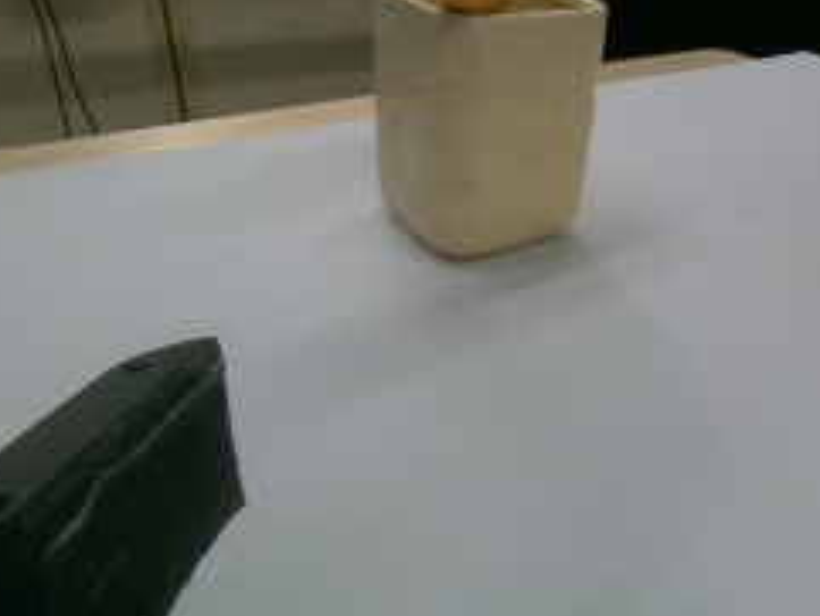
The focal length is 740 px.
To grasp the cream square cup seen at (481, 76), what opening width is needed (cm)? Roughly is fine. Tell me briefly. -> 9 cm, roughly.
